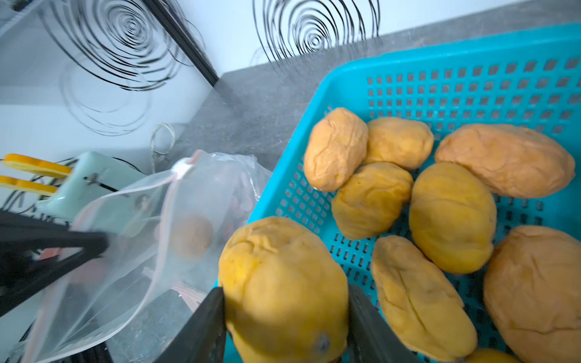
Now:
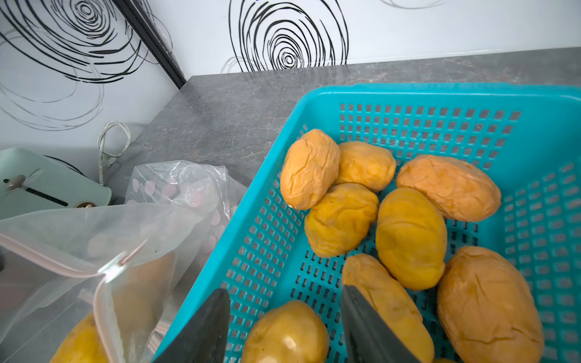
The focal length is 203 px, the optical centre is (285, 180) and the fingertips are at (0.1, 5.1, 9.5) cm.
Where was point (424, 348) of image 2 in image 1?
[463, 334]
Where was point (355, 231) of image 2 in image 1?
[386, 212]
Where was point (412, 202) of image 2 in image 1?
[451, 177]
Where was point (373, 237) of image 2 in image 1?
[407, 218]
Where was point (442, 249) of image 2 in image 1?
[489, 229]
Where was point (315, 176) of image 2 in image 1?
[339, 156]
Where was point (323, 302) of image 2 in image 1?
[353, 284]
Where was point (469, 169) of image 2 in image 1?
[529, 135]
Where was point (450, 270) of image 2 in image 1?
[500, 252]
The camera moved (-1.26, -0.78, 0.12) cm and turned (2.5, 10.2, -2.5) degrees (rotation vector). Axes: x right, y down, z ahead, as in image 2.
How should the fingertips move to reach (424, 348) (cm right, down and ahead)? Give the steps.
Same point in image 1: (463, 334)
Lens distortion: small
With the camera's turn undone = (463, 334) rotated by (-2.5, -10.2, 2.5) degrees = (406, 334)
Parallax in x = 406 − 424 = -18 px
Pixels from centre = 406 − 285 = 121 px
Depth = (focal length × move right − pixels from centre × move ahead) / parallax = (203 × (-1.26) − 121 × 0.12) / (-18) = (-255.78 − 14.52) / (-18) = -270.3 / (-18) = 15.0 cm
Right of the camera ≈ 10.4 cm
Down from the camera ≈ 11.6 cm
Offset = (right, down, depth) − fingertips = (10.4, 11.6, 15.0) − (0.1, 5.1, 9.5) = (10.3, 6.5, 5.5) cm
Would closing now pinch that exact spot? no
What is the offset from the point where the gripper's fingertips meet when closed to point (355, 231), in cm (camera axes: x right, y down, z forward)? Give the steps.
Same point in image 1: (386, 212)
Lens distortion: small
With the camera's turn undone = (386, 212) rotated by (-2.5, -10.2, 2.5) degrees = (343, 222)
Parallax in x = 343 − 355 = -12 px
Pixels from centre = 343 − 285 = 58 px
Depth = (focal length × move right − pixels from centre × move ahead) / parallax = (203 × (-1.26) − 58 × 0.12) / (-12) = (-255.78 − 6.96) / (-12) = -262.74 / (-12) = 21.9 cm
Right of the camera ≈ 7.6 cm
Down from the camera ≈ 5.1 cm
Offset = (right, down, depth) − fingertips = (7.6, 5.1, 21.9) − (0.1, 5.1, 9.5) = (7.5, 0.0, 12.4) cm
Would closing now pinch that exact spot? no
